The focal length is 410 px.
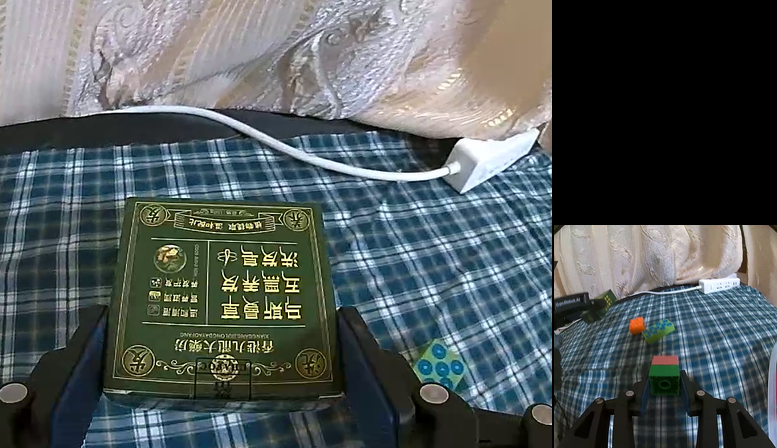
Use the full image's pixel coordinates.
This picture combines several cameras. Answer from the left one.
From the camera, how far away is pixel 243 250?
0.406 ft

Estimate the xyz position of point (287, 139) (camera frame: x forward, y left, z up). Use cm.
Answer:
(35.4, -1.1, 7.4)

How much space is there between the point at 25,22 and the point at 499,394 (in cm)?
41.9

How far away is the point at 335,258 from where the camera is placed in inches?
10.73

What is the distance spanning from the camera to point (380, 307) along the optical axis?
0.252 meters

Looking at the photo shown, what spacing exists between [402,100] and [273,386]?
33.5cm

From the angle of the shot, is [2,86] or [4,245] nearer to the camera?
[4,245]

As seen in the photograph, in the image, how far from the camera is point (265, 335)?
0.111 meters

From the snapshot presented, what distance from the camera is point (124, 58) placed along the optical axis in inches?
11.13

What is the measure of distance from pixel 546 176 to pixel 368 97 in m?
0.288

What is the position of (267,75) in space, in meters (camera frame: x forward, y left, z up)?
(0.322, 0.005, 0.122)

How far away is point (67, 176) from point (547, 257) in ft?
1.380

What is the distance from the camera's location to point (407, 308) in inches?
10.06

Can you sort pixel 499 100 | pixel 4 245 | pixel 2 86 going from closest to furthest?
1. pixel 4 245
2. pixel 2 86
3. pixel 499 100

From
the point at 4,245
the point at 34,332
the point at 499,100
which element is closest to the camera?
the point at 34,332

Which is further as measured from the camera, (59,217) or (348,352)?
(59,217)

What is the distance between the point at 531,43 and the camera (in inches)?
12.02

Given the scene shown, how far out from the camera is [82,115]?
316mm

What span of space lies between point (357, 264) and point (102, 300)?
164mm

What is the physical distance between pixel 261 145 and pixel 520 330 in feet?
0.851

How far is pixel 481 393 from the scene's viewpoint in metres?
0.219

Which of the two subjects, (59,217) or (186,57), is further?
(186,57)

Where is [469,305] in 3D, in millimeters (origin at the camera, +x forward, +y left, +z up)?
(268, -141, -59)
